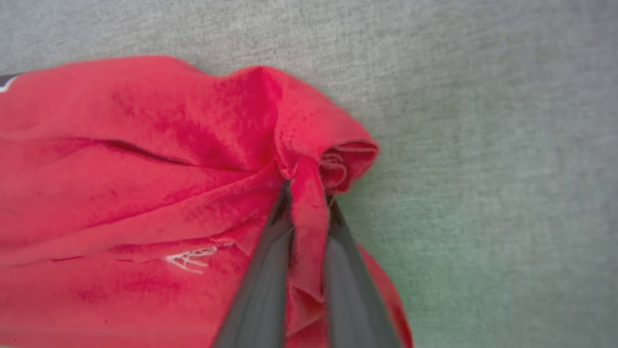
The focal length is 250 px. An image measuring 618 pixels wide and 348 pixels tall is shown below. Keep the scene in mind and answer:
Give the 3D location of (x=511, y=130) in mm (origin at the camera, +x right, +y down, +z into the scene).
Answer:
(67, -14, 82)

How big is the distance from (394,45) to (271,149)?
2.18 inches

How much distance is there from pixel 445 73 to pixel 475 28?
17 millimetres

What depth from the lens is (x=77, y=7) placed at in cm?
9.6

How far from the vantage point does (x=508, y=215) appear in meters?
0.086

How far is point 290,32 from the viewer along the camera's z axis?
87 millimetres

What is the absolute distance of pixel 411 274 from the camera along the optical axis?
0.094 m

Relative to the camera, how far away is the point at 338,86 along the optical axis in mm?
88

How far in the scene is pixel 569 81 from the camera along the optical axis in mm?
78

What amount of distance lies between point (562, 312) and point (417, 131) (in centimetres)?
8.7

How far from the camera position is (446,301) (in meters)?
0.094

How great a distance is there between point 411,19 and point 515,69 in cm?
3.7

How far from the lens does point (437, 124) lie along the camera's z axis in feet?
0.279

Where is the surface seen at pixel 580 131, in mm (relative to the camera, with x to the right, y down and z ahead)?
(88, -14, 79)

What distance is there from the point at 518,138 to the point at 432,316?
2.82 inches

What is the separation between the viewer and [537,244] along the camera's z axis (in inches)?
3.38

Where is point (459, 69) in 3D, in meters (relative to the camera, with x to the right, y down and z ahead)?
(0.049, -0.034, 0.082)

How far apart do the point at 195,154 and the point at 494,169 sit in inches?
4.19
